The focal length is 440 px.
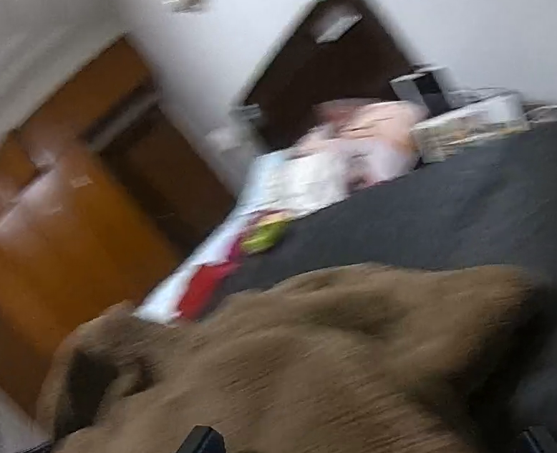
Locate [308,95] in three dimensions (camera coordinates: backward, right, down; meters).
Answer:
(-1.876, 0.113, -0.573)

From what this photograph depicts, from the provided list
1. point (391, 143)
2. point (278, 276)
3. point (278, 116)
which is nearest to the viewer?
point (278, 276)

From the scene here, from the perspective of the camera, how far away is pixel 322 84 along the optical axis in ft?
5.63

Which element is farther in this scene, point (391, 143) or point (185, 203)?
point (185, 203)

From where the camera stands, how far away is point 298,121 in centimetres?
215.1

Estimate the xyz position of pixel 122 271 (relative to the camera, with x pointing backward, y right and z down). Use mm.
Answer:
(-3621, -1352, 330)

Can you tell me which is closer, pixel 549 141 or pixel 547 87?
pixel 549 141

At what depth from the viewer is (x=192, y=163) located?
445.3 centimetres

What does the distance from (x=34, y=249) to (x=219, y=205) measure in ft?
6.27

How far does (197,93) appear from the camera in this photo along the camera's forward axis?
10.703ft

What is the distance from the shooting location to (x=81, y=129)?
3562 mm

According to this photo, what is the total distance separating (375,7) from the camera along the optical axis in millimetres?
1207

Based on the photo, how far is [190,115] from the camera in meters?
3.94

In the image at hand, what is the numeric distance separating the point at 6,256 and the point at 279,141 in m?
2.58

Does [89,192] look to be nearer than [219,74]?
No

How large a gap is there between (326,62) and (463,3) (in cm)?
68.6

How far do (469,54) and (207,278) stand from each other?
1.15 meters

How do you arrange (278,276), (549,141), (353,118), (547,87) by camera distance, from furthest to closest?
(353,118) → (547,87) → (278,276) → (549,141)

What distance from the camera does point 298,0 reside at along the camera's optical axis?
147.6 centimetres

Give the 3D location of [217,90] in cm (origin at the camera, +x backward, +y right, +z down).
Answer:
(-288.1, -43.7, -91.9)

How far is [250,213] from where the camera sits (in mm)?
1978

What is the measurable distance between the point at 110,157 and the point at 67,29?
1.38 m

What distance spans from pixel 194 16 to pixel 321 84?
107.0cm
